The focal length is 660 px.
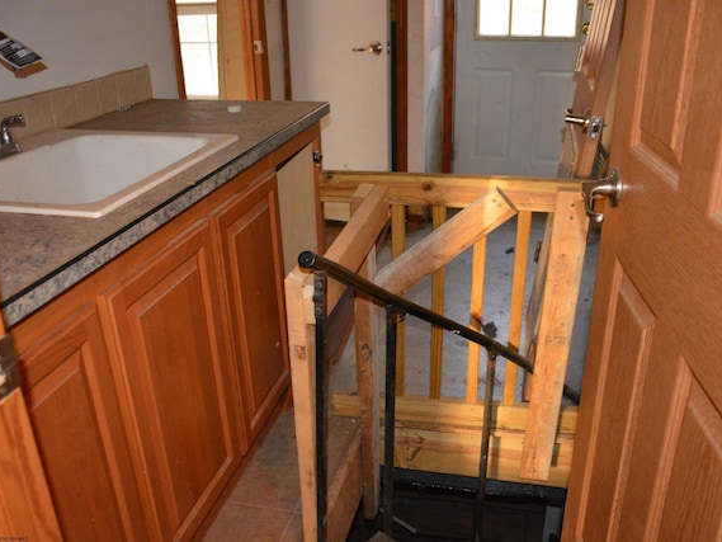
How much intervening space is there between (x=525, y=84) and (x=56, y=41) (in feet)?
11.2

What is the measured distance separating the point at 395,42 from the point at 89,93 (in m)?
2.32

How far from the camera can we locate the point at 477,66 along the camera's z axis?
466cm

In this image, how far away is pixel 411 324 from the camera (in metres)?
3.12

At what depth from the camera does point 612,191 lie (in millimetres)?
1174

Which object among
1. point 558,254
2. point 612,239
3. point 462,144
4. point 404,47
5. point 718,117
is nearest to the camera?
point 718,117

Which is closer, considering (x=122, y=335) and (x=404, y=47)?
(x=122, y=335)

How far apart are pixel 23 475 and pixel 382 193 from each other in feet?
3.74

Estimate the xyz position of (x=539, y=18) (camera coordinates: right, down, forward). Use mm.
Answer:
(1222, -1725, 4456)

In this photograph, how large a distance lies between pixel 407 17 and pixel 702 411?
11.2ft

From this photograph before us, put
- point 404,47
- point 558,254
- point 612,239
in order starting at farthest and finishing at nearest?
1. point 404,47
2. point 558,254
3. point 612,239

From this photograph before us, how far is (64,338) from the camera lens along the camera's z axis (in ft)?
3.58

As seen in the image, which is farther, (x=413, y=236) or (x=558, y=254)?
(x=413, y=236)

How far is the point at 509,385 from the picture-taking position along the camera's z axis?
2.13m

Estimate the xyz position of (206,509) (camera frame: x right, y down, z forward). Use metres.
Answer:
(-0.38, 0.59, 1.63)

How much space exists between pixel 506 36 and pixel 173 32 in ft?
9.06

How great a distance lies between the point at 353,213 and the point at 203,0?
411 centimetres

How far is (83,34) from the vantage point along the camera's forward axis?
2046 mm

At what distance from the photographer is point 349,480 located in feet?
6.15

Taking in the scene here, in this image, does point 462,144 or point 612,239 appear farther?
point 462,144

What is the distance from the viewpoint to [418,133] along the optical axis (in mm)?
4019

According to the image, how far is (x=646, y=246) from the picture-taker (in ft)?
3.29

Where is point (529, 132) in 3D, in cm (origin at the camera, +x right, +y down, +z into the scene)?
(122, -100, 473)
